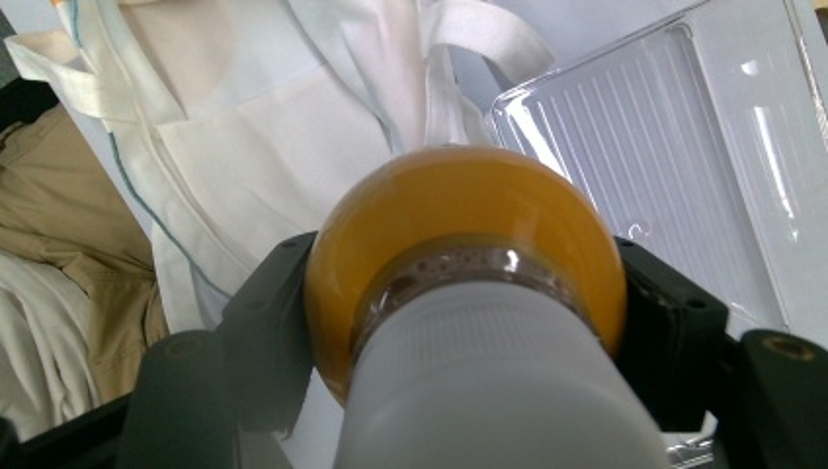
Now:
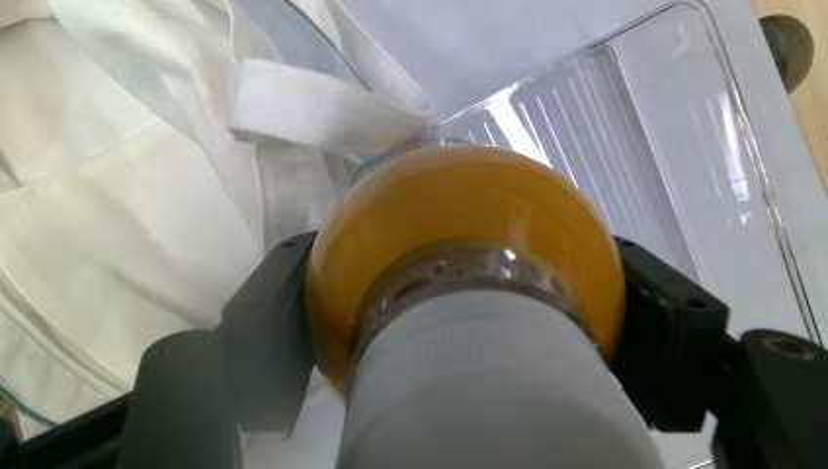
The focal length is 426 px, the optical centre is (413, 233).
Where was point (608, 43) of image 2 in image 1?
[684, 21]
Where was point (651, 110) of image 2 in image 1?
[718, 80]
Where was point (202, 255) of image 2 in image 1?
[327, 187]
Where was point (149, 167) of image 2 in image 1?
[293, 109]
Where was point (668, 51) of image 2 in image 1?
[736, 31]
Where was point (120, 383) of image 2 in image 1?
hidden
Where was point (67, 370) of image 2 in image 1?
[231, 261]
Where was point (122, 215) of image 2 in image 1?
[265, 149]
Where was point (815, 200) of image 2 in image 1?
out of view
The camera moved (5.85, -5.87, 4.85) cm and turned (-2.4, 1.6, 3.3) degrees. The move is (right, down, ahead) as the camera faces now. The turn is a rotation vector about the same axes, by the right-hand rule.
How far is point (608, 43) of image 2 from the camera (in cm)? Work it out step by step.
In image 1: (684, 21)
Lens distortion: small
Corrected for the turn = (684, 21) rotated by (2.4, -1.6, -3.3) degrees = (660, -13)
Disparity in y = -13 − 43 = -56 px
Pixels from centre = -13 − 233 = -246 px
Depth = (focal length × move down − pixels from centre × move ahead) ÷ disparity = (426 × (-5.87) − (-246) × 4.85) ÷ (-56) = (-2500.62 − (-1193.1)) ÷ (-56) = -1307.52 ÷ (-56) = 23.3 cm
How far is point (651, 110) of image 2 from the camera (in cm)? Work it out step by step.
In image 1: (718, 80)
Lens distortion: small
Corrected for the turn = (718, 80) rotated by (2.4, -1.6, -3.3) degrees = (696, 46)
Disparity in y = 46 − 110 = -64 px
Pixels from centre = 46 − 233 = -187 px
Depth = (focal length × move down − pixels from centre × move ahead) ÷ disparity = (426 × (-5.87) − (-187) × 4.85) ÷ (-64) = (-2500.62 − (-906.95)) ÷ (-64) = -1593.67 ÷ (-64) = 24.9 cm
